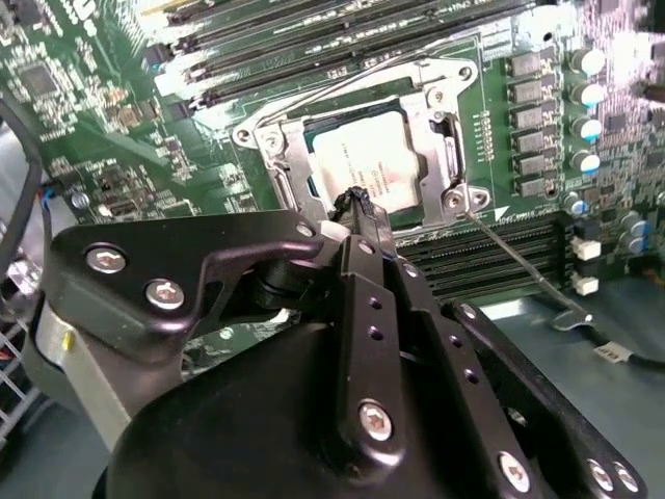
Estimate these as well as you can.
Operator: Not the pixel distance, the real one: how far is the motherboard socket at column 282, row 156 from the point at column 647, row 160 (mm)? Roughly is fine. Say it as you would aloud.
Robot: one hundred sixty millimetres
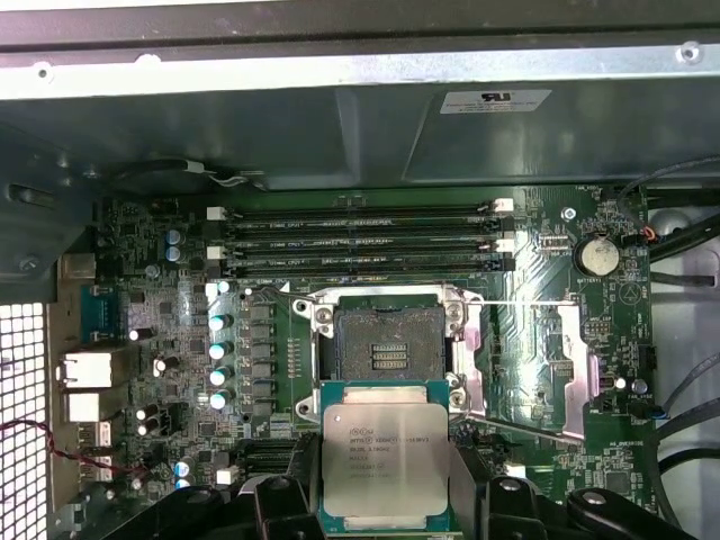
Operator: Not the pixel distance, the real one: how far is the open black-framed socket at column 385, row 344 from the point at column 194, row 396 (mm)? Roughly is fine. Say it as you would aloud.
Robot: one hundred nine millimetres
